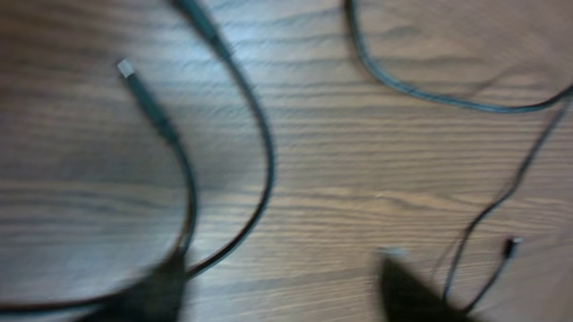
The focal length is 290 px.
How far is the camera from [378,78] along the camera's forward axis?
193mm

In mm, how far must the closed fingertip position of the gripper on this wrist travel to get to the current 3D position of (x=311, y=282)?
148

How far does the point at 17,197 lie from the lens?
129 mm

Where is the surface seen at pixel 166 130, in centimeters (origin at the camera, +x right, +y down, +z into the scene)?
(-6.1, -1.6, 14.6)

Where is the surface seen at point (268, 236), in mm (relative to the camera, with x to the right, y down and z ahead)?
(-13, 51, 196)

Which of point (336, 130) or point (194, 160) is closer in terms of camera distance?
point (194, 160)

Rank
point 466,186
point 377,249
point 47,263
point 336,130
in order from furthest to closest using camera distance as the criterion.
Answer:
point 466,186 → point 377,249 → point 336,130 → point 47,263

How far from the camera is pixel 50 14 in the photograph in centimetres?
11.4

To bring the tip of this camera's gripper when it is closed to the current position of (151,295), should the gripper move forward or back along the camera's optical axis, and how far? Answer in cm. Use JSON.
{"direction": "back", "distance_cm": 2.4}

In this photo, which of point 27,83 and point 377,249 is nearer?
point 27,83

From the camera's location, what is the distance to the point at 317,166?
0.195 meters

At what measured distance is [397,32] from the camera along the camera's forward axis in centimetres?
18.7

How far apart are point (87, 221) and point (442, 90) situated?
0.248 m

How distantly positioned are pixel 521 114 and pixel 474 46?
0.109m

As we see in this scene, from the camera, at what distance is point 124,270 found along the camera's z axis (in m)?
0.161

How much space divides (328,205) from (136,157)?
0.420 ft

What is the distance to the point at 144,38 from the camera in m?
0.130

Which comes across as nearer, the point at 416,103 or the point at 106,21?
the point at 106,21

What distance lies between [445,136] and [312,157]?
5.00 inches

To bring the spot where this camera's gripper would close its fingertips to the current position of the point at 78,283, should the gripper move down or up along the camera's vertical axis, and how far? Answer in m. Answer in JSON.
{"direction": "down", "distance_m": 0.031}

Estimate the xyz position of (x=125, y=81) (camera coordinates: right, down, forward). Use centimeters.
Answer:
(-7.4, -3.7, 13.3)

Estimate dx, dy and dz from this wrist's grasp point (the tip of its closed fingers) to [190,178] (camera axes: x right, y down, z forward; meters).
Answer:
(-0.052, -0.024, 0.065)

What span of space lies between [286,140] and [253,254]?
0.263 ft

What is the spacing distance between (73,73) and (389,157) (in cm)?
19.9

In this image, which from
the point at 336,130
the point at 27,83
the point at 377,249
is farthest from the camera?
the point at 377,249

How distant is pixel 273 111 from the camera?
16.8 centimetres

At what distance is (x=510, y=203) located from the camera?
0.330 m
